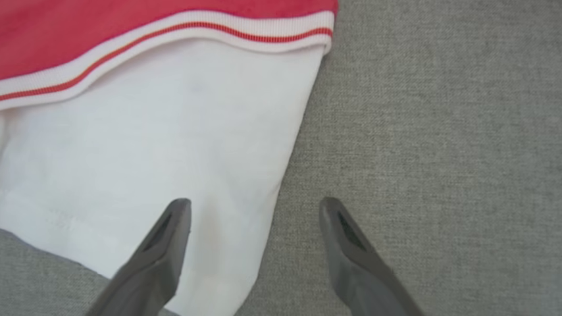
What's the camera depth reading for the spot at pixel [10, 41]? 149 mm.
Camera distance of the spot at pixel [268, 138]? I'd say 125 mm.
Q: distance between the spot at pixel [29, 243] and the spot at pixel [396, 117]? approx 156 mm
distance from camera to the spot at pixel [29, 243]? The spot at pixel [29, 243] sits about 124 mm away.
